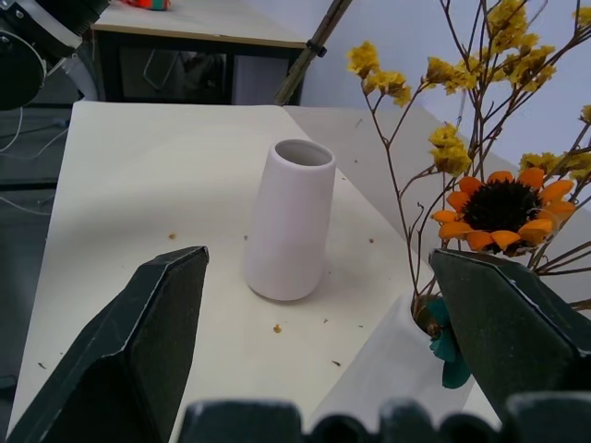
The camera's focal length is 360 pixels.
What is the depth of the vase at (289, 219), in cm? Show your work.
True size: about 14.5 cm
Opposite edges: (280, 300), (298, 140)
Size in pixels = sqrt((298 - 280)^2 + (300 - 140)^2) = 161 px
Depth = focal length * true size / size in pixels = 360 * 14.5 / 161 = 32.4 cm
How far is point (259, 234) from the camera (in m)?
0.317
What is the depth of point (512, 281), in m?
0.071
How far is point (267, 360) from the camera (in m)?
0.299
